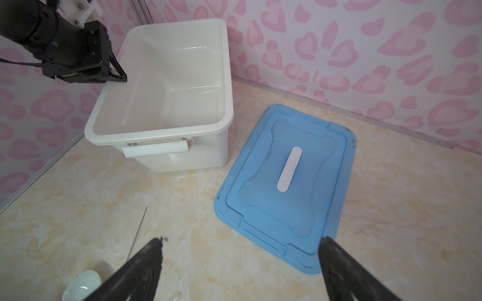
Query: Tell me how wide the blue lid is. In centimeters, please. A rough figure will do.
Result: About 24 centimetres, judging by the image.
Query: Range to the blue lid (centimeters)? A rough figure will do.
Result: About 33 centimetres.
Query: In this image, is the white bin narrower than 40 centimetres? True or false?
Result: true
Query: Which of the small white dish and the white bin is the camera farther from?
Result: The white bin, it's more distant.
